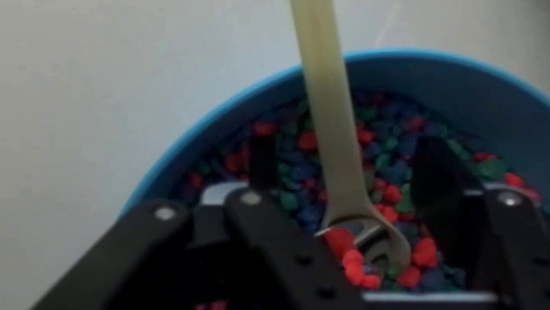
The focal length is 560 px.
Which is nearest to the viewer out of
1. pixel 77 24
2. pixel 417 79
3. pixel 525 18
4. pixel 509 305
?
pixel 509 305

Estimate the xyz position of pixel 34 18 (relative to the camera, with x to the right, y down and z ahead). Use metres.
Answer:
(-0.085, -0.048, 0.192)

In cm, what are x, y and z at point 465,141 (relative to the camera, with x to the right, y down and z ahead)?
(6.7, -0.5, 20.2)

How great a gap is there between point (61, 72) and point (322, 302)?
148 millimetres

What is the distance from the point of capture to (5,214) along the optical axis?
204 mm

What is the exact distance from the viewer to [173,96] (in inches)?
8.21

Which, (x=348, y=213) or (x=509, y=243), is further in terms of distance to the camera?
(x=348, y=213)

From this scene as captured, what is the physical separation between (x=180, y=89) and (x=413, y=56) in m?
0.090

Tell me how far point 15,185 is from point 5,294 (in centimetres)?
4.3

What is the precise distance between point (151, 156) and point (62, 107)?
0.122 feet

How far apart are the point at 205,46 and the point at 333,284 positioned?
135mm

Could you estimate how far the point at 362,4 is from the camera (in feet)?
0.711

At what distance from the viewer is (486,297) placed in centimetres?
10.2

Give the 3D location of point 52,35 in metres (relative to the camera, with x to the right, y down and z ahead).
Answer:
(-0.080, -0.043, 0.194)

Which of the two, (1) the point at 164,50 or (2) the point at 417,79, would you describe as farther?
(1) the point at 164,50

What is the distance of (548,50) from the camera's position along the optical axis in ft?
0.778

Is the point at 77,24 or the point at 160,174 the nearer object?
the point at 160,174

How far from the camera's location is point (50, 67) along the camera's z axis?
19.7 centimetres

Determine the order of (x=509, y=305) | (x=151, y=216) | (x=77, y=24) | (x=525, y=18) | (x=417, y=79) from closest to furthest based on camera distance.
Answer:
(x=509, y=305), (x=151, y=216), (x=417, y=79), (x=77, y=24), (x=525, y=18)

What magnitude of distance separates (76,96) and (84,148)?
2.0 centimetres

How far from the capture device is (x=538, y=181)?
20.1cm

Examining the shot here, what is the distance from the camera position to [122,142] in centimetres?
20.8

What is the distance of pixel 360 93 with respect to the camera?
18.5 centimetres
